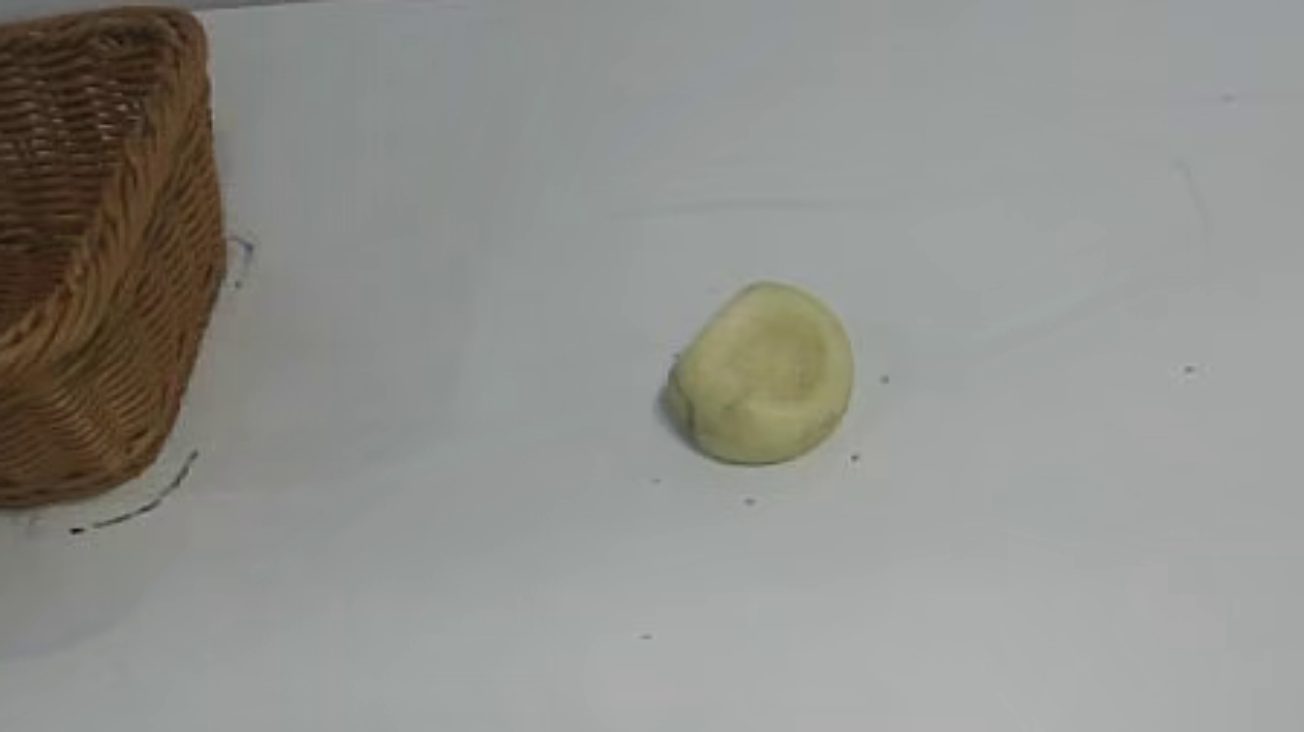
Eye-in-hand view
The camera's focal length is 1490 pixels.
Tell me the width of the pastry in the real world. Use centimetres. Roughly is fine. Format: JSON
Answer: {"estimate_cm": 6}
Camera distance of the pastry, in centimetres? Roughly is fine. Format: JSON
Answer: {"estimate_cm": 47}
